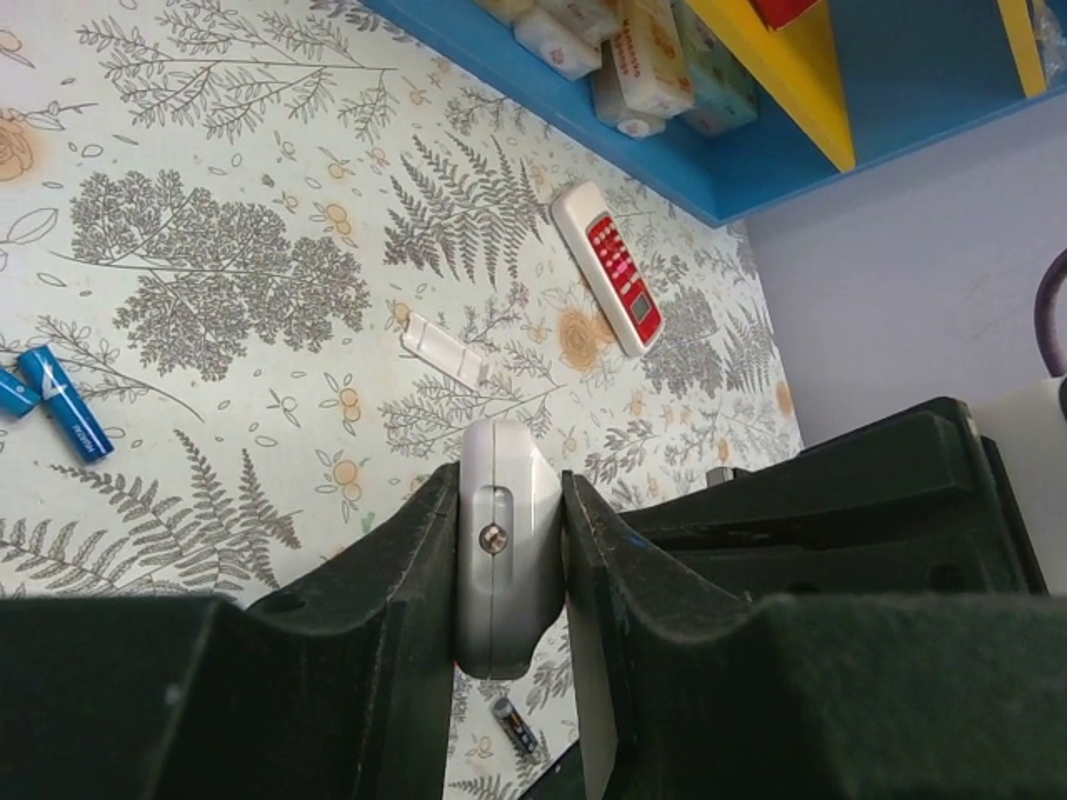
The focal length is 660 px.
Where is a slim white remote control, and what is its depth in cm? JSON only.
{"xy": [584, 220], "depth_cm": 46.9}
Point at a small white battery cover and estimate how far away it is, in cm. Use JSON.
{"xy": [442, 350], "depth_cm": 36.6}
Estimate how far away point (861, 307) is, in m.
0.724
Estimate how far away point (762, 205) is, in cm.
62.8
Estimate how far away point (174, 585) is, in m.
0.247
